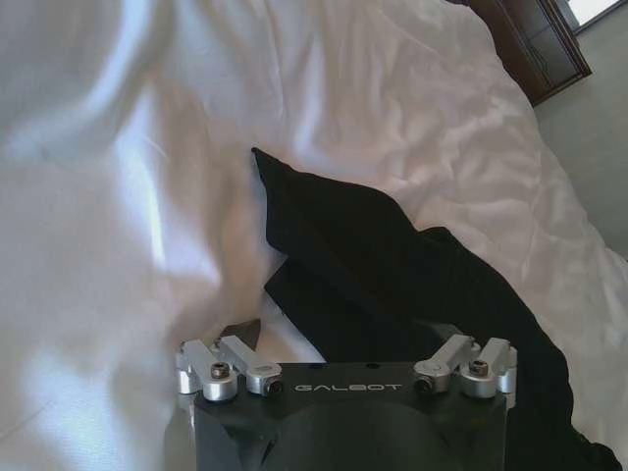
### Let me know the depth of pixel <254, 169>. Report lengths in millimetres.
About 254 millimetres.

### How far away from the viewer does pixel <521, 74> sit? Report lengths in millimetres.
About 2606 millimetres.

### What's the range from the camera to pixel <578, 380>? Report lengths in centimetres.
About 51.2 centimetres.

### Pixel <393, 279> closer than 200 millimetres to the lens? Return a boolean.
False

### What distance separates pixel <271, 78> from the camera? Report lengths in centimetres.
About 26.9 centimetres.

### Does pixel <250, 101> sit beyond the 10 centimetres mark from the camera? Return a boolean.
True

